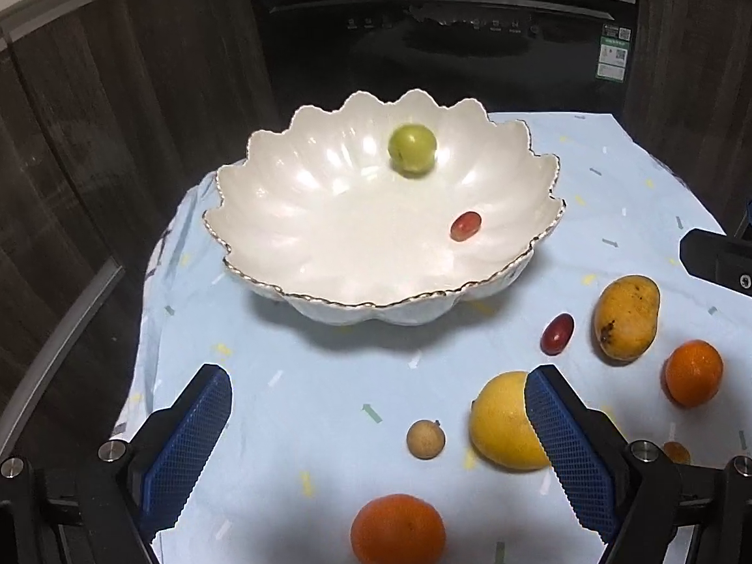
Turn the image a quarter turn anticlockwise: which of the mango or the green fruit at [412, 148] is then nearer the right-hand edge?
The mango.
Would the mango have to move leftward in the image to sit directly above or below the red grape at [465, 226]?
Yes.
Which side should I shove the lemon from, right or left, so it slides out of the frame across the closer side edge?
Left.
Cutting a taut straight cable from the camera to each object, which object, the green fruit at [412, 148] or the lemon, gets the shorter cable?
The lemon.
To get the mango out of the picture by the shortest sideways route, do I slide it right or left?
Right.
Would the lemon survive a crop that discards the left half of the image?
Yes.
